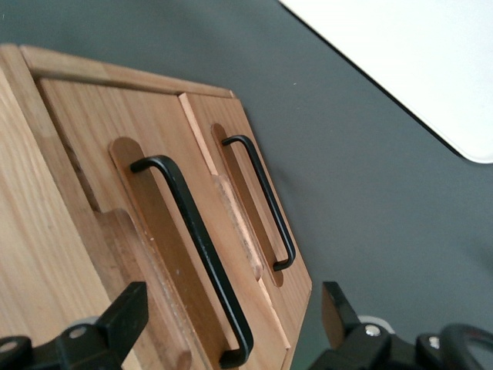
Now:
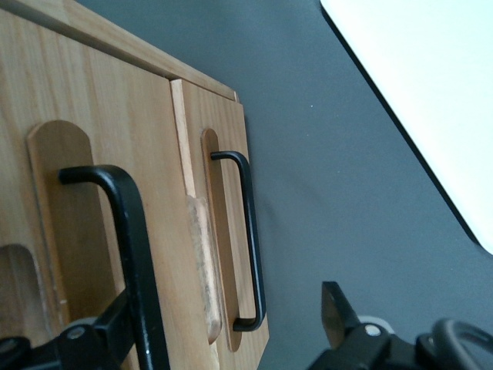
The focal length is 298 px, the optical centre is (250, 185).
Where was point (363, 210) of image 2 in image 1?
[361, 157]
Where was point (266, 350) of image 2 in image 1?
[314, 296]
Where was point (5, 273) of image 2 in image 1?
[119, 225]
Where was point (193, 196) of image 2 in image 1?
[216, 174]
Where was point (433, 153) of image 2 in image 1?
[403, 92]
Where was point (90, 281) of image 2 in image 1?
[163, 229]
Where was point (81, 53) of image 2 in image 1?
[120, 94]
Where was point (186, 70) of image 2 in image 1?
[187, 85]
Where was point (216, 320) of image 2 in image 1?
[259, 265]
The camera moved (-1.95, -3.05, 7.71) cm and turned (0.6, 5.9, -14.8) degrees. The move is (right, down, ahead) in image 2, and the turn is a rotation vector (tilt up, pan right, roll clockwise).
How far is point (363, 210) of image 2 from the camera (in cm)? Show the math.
Match in image 1: (361, 157)
Lens distortion: small
With the camera's turn undone = (361, 157) rotated by (-0.6, -5.9, 14.8) degrees = (330, 185)
Shift in x = 330 - 363 = -33 px
Pixels from centre = 330 - 250 = 80 px
Depth = (focal length × move right - pixels from centre × move ahead) / shift = (298 × (-1.95) - 80 × 7.71) / (-33) = (-581.1 - 616.8) / (-33) = -1197.9 / (-33) = 36.3 cm
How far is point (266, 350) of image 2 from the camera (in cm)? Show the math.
Match in image 1: (314, 296)
Lens distortion: small
With the camera's turn undone = (314, 296) rotated by (-0.6, -5.9, 14.8) degrees = (253, 307)
Shift in y = 307 - 350 = -43 px
Pixels from centre = 307 - 185 = 122 px
Depth = (focal length × move down - pixels from centre × move ahead) / shift = (298 × (-3.05) - 122 × 7.71) / (-43) = (-908.9 - 940.62) / (-43) = -1849.52 / (-43) = 43.0 cm
